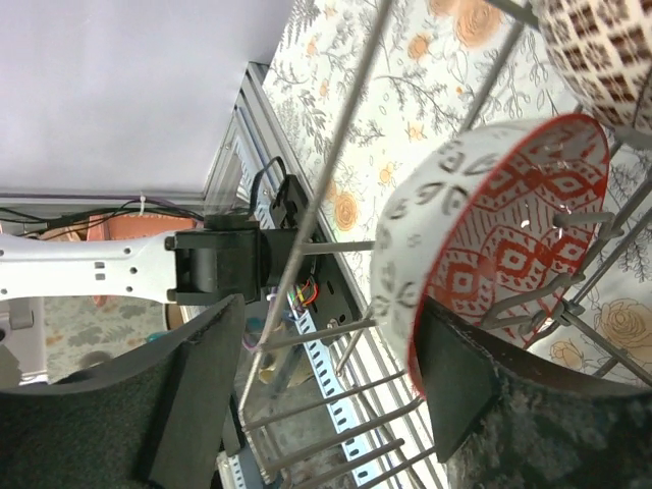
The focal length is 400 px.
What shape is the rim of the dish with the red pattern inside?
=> round
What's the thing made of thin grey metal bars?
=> a wire dish rack
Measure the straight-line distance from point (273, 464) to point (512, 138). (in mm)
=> That's roughly 192 millimeters.
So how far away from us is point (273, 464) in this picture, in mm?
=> 209 millimeters.
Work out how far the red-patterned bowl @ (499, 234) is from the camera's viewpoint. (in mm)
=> Maybe 188 millimeters.
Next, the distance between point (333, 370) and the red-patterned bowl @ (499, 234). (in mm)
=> I get 287 millimeters.
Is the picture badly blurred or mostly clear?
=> mostly clear
